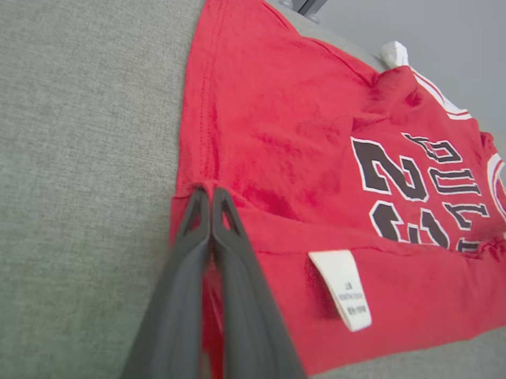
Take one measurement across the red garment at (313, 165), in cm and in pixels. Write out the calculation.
Real span ≈ 27.2 cm
Edges: (193, 41), (476, 334)
Span in pixels = sqrt((476 - 193)^2 + (334 - 41)^2) = 407 px
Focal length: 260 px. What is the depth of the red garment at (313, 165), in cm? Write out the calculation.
Depth = focal length * real span / span in pixels = 260 * 27.2 / 407 = 17.4 cm
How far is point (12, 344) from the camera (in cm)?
8.7
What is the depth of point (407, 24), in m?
0.542
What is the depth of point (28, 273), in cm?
9.5
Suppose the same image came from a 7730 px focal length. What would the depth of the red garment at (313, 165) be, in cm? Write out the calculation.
Depth = focal length * real span / span in pixels = 7730 * 27.2 / 407 = 516.6 cm
